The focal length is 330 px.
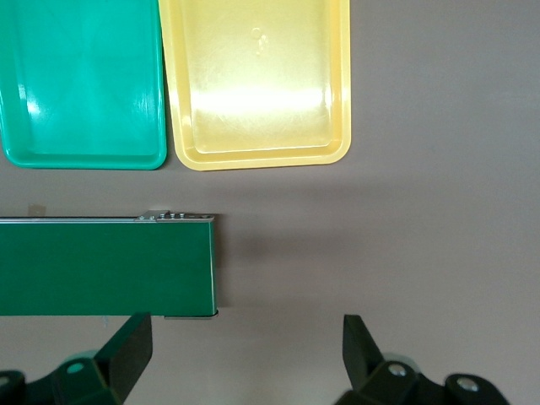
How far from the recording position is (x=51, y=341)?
1.942 feet

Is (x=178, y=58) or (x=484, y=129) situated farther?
(x=484, y=129)

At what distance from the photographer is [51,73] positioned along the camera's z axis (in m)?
0.496

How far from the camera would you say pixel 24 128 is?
20.16 inches

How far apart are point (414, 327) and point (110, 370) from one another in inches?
22.98

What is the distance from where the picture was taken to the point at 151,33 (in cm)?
48.3

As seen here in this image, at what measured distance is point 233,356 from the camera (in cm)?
59.5

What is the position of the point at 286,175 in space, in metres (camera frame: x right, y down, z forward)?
(0.023, -0.045, 0.526)

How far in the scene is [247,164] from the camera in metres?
0.499

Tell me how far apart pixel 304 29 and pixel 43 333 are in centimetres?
68.6

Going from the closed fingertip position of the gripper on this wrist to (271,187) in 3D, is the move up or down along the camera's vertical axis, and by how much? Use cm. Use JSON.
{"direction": "up", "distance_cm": 8.6}

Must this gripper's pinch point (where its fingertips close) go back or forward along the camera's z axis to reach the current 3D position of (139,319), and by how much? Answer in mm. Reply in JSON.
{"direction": "back", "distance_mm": 24}

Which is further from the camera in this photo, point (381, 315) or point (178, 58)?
point (381, 315)

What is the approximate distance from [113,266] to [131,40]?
33.9 centimetres

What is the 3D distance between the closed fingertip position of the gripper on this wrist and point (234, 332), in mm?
458

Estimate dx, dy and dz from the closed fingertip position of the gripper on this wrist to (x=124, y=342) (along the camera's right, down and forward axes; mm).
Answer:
(-45, -7, -41)

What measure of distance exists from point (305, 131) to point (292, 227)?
0.515ft

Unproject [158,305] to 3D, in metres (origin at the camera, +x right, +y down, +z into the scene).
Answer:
(-0.175, 0.157, 0.499)

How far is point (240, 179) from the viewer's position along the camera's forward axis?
52.7 cm

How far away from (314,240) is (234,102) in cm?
25.6

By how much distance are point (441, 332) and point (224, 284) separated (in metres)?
0.398

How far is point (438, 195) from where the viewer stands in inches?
20.88

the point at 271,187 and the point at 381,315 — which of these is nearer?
the point at 271,187

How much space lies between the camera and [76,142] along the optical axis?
517 millimetres

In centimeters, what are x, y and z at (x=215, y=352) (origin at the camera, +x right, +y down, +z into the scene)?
(-10.3, 27.1, 59.4)
